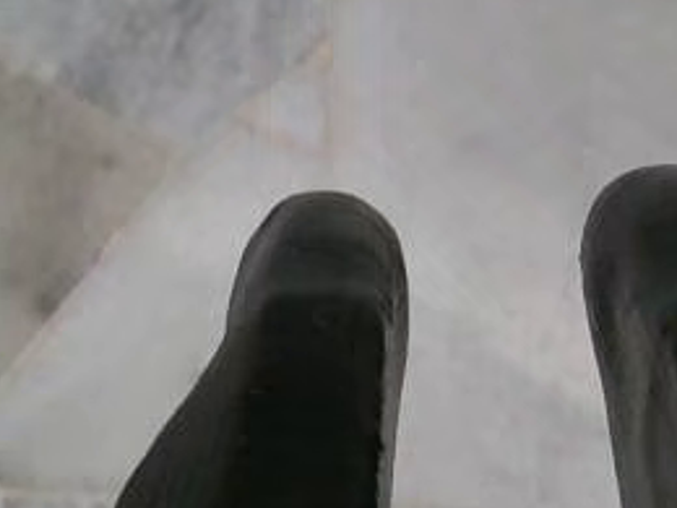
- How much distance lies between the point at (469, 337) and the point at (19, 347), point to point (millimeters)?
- 315 millimeters.
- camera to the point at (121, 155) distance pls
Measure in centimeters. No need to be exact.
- 69 centimeters.
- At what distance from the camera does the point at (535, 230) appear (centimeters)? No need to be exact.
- 64 centimeters.
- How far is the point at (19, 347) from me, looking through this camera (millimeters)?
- 753 millimeters.
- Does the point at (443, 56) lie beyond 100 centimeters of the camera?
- No.
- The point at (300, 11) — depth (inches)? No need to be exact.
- 25 inches.
